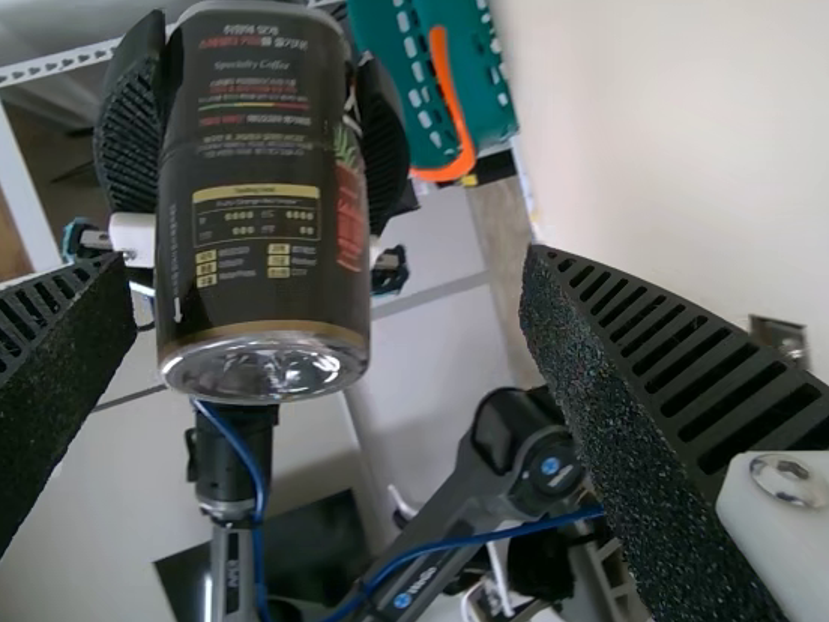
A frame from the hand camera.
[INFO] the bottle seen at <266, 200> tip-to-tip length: 127 mm
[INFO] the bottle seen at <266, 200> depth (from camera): 159 mm
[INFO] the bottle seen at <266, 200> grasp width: 60 mm
